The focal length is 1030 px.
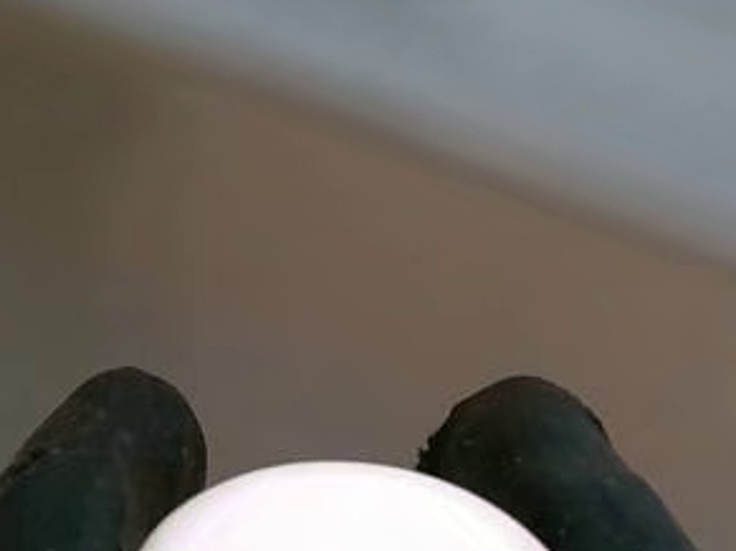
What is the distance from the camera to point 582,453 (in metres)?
0.08

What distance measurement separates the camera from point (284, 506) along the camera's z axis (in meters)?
0.07

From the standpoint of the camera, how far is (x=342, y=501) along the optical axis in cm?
6.6

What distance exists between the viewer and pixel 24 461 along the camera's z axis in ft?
0.23

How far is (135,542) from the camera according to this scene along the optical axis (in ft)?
0.22

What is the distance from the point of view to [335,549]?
0.06 meters

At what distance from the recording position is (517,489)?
7.7 cm

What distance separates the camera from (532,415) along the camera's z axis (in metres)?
0.09
